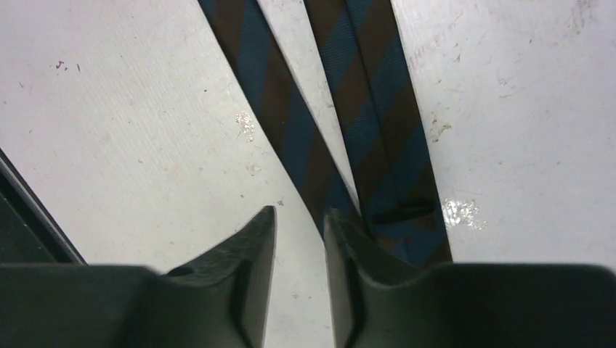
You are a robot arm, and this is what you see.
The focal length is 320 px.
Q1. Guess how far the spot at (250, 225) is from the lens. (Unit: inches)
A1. 4.5

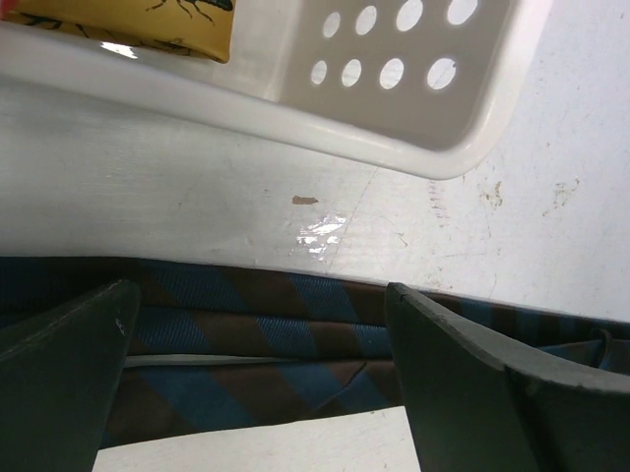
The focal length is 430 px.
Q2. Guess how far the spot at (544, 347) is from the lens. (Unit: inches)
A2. 12.9

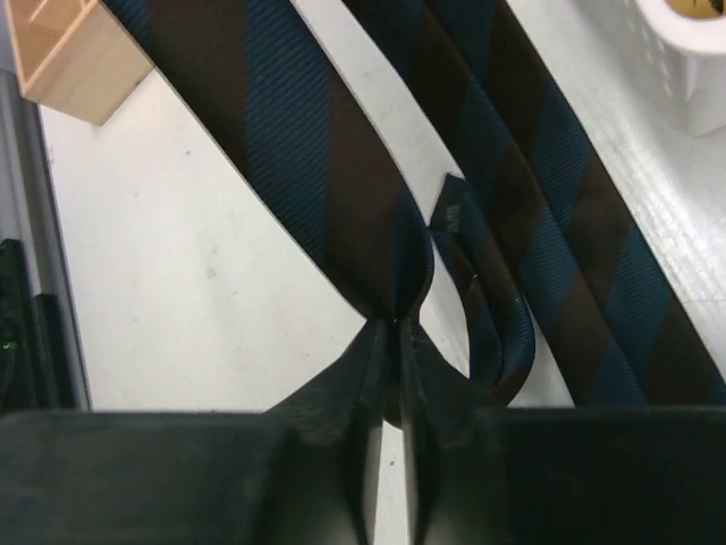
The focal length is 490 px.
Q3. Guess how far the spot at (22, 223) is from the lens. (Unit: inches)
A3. 17.2

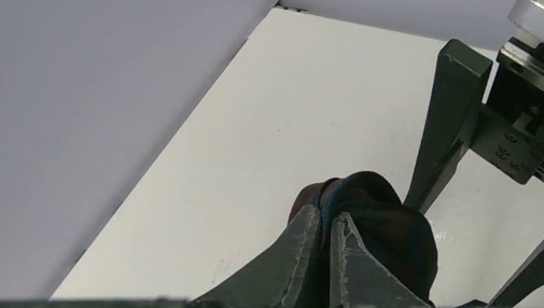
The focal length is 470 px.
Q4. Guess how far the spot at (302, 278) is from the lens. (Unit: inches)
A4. 3.6

